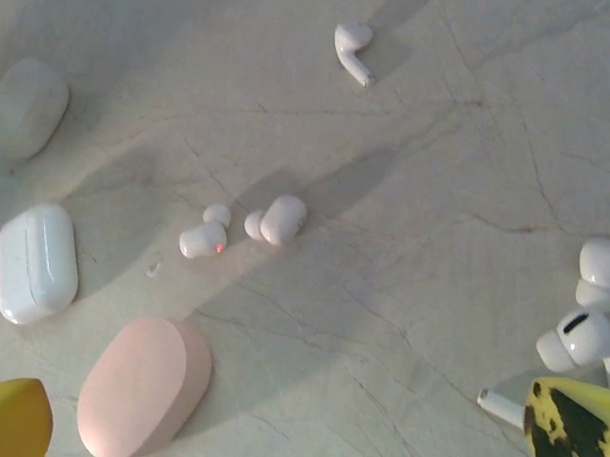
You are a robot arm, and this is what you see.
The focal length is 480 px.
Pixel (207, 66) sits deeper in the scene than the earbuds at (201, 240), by 5cm.
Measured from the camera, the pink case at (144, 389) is 18cm away.
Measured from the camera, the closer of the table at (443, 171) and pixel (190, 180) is the table at (443, 171).
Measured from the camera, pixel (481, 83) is 19cm away.
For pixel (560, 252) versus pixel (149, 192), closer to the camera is pixel (560, 252).
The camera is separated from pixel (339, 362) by 18cm.
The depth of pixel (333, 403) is 18cm.
